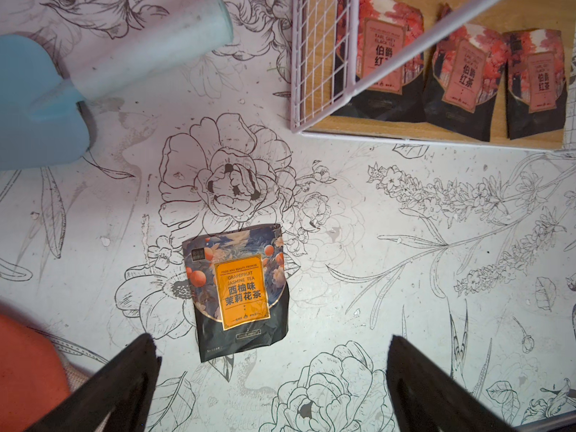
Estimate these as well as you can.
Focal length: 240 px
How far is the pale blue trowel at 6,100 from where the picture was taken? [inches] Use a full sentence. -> The distance between the lens and the pale blue trowel at 6,100 is 5.3 inches.
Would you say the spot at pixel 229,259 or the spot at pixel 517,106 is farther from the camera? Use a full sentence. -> Of the spot at pixel 229,259 and the spot at pixel 517,106, the more remote from the camera is the spot at pixel 517,106.
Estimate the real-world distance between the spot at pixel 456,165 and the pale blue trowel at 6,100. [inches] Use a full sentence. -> In the real scene, the spot at pixel 456,165 and the pale blue trowel at 6,100 are separated by 14.0 inches, point to point.
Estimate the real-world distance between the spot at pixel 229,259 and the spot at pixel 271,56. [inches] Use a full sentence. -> In the real scene, the spot at pixel 229,259 and the spot at pixel 271,56 are separated by 5.9 inches, point to point.
